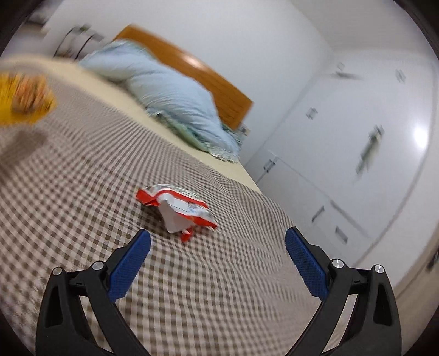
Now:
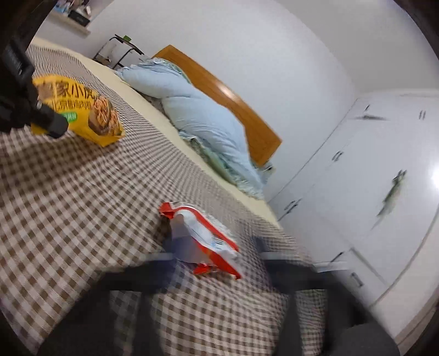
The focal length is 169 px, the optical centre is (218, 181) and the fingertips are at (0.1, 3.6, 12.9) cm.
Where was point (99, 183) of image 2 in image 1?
[71, 180]
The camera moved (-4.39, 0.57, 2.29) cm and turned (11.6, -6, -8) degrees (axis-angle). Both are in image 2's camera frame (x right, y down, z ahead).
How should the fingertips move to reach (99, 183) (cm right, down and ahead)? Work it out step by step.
Same point in image 1: (71, 180)
Lens distortion: too large to triangulate
Depth by eye ≈ 17.0 cm
Right of the camera ≈ -14.5 cm
Down from the camera ≈ 0.3 cm
Offset = (right, down, depth) - fingertips = (-14.5, 0.3, 17.0) - (0.1, 3.6, 12.9) = (-14.6, -3.3, 4.1) cm
Between the fingers? no
